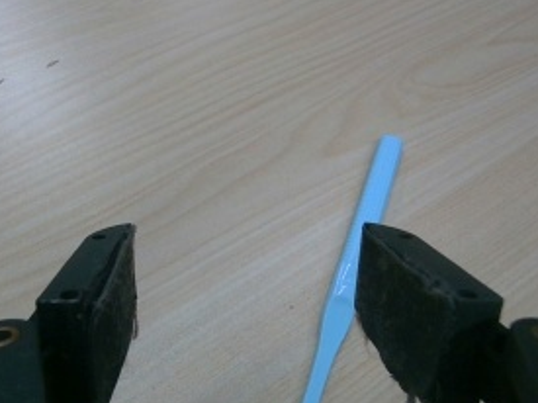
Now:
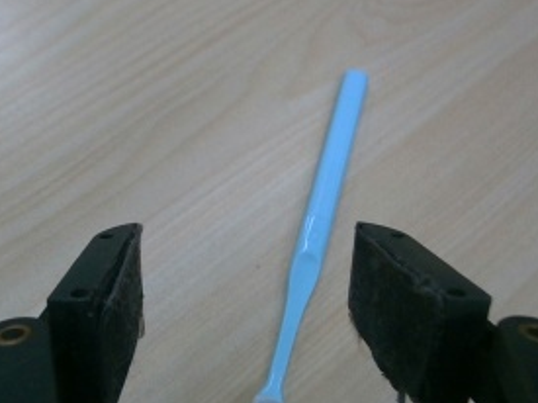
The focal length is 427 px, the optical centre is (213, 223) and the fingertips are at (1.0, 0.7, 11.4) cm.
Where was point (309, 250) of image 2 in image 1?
[342, 294]
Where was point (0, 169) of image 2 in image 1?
[55, 197]
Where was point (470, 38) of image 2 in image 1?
[500, 117]
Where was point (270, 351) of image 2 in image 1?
[301, 392]
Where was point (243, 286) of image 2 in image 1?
[275, 325]
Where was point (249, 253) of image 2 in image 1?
[283, 293]
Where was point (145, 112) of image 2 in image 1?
[193, 158]
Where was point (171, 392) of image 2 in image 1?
out of view
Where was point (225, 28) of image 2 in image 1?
[271, 94]
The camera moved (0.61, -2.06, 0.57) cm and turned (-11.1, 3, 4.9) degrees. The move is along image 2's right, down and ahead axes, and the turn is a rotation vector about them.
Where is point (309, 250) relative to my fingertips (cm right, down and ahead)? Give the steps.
In image 1: (342, 294)
Lens distortion: small
With the camera's turn undone = (342, 294) rotated by (11.1, -3, -4.9) degrees = (319, 200)
Disparity in y = 200 - 250 = -50 px
Pixels from centre = 200 - 223 = -23 px
Depth = (focal length · move down - pixels from centre · move ahead) / disparity = (427 · (-2.06) - (-23) · 0.57) / (-50) = (-879.62 - (-13.11)) / (-50) = -866.51 / (-50) = 17.3 cm
Right of the camera = (x - centre x) · depth / focal length = (309 - 213) · 17.3 / 427 = 3.9 cm
Down from the camera = (y - centre y) · depth / focal length = (250 - 223) · 17.3 / 427 = 1.1 cm
Offset = (right, down, depth) - fingertips = (3.9, 1.1, 17.3) - (1.0, 0.7, 11.4) = (2.9, 0.4, 5.9) cm
Between the fingers? no
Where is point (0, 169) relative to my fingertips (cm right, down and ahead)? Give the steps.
In image 1: (55, 197)
Lens distortion: small
With the camera's turn undone = (55, 197) rotated by (11.1, -3, -4.9) degrees = (19, 126)
Disparity in y = 126 - 169 = -43 px
Pixels from centre = 126 - 223 = -97 px
Depth = (focal length · move down - pixels from centre · move ahead) / disparity = (427 · (-2.06) - (-97) · 0.57) / (-43) = (-879.62 - (-55.29)) / (-43) = -824.33 / (-43) = 19.2 cm
Right of the camera = (x - centre x) · depth / focal length = (0 - 213) · 19.2 / 427 = -9.6 cm
Down from the camera = (y - centre y) · depth / focal length = (169 - 223) · 19.2 / 427 = -2.4 cm
Offset = (right, down, depth) - fingertips = (-9.6, -2.4, 19.2) - (1.0, 0.7, 11.4) = (-10.6, -3.1, 7.8) cm
Between the fingers? no
